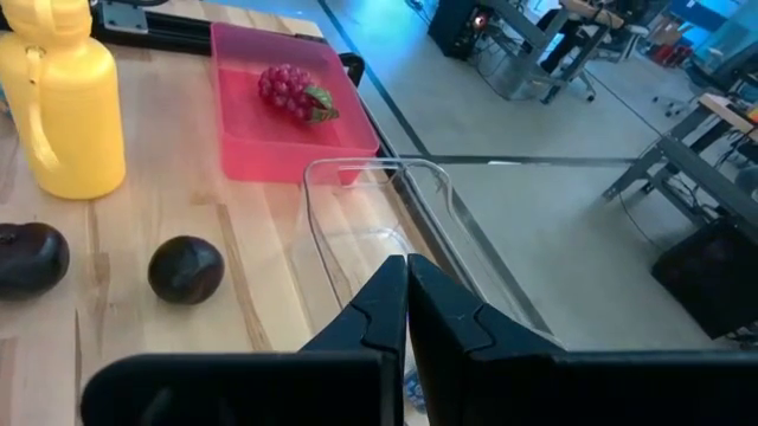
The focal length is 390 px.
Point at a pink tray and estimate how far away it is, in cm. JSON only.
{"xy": [272, 146], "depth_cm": 41.4}
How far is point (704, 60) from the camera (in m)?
4.515
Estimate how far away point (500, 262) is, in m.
1.837
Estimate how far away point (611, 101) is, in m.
4.207
